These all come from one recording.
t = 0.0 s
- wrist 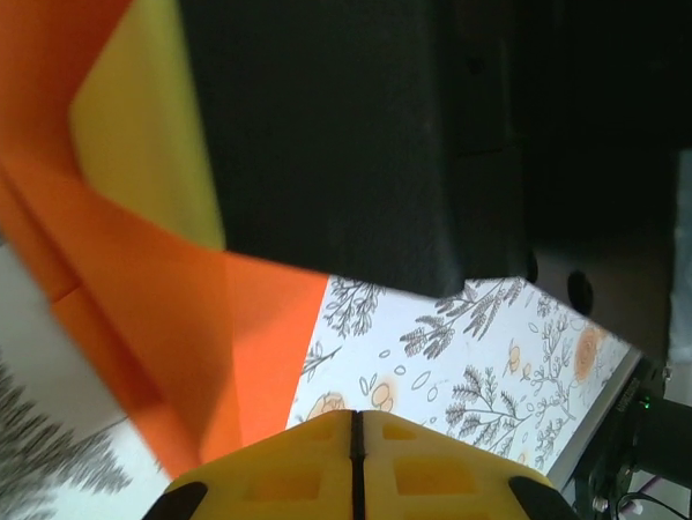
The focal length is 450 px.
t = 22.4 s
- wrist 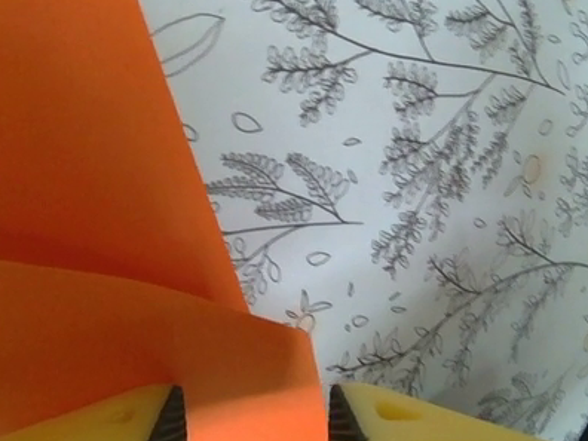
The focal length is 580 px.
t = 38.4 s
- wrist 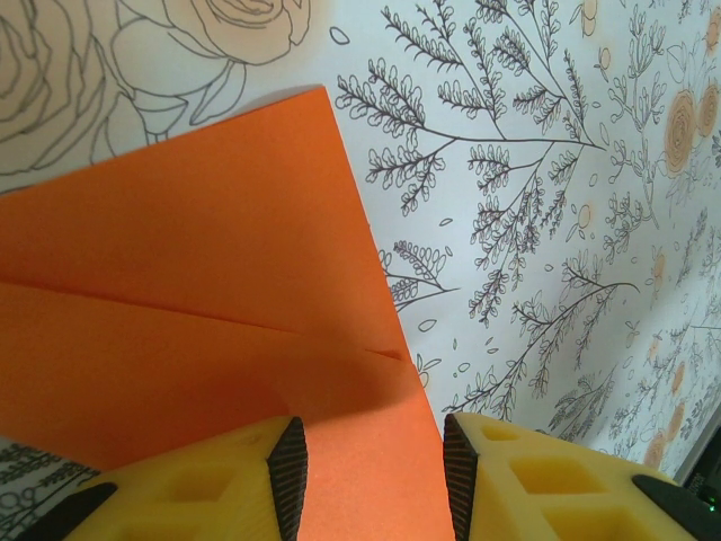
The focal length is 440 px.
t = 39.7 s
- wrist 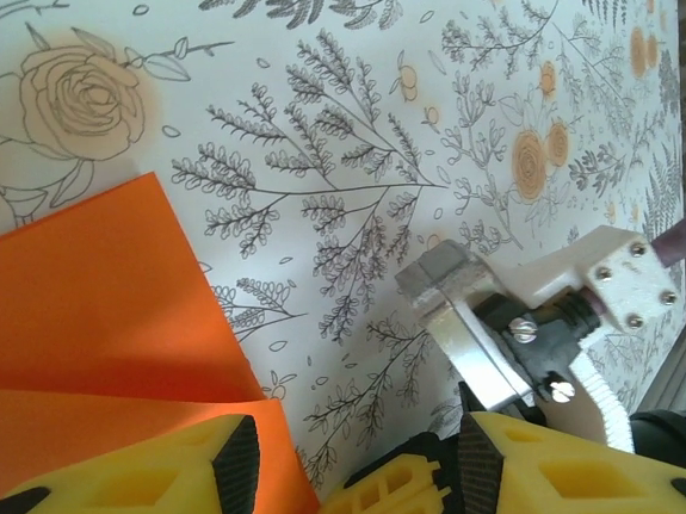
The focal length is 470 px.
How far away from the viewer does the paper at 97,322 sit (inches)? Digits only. 4.4
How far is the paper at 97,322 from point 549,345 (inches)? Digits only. 4.2
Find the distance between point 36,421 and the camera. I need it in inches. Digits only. 4.0
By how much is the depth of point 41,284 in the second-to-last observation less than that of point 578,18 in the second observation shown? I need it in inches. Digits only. 4.8
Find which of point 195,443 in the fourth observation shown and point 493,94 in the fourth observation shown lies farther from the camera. point 493,94 in the fourth observation shown
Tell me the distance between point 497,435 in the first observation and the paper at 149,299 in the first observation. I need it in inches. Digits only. 7.6
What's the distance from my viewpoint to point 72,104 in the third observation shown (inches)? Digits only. 2.4
